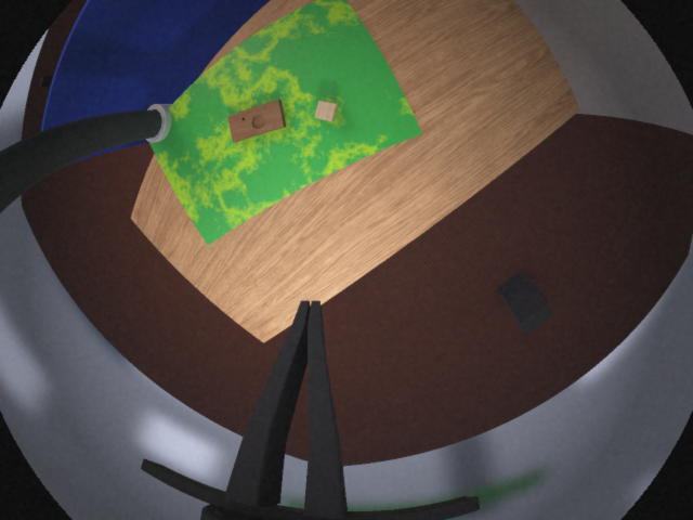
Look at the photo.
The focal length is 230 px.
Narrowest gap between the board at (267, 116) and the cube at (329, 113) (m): 0.058
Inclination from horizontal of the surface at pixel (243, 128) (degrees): 0
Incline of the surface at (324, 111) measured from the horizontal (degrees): 0
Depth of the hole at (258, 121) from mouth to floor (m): 0.006
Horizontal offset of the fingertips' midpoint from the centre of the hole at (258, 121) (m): 0.203
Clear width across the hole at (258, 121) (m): 0.026
